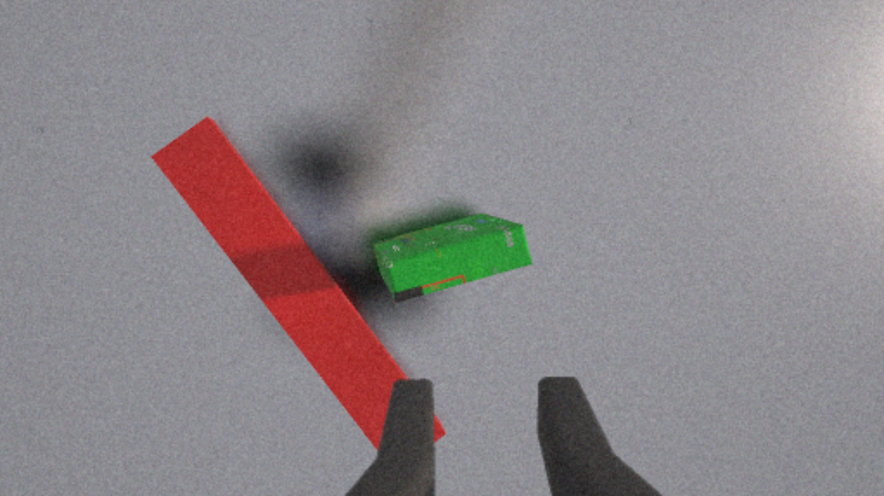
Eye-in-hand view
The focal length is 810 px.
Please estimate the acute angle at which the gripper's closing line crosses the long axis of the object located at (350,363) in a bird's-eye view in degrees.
55
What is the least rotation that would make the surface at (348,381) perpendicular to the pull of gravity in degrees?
0
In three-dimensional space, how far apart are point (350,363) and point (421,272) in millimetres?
64
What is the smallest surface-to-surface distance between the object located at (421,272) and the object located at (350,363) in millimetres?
15
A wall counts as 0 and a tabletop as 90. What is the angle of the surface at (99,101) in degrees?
90
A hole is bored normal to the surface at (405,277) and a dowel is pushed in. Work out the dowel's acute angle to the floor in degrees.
90
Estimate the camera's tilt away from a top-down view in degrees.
10
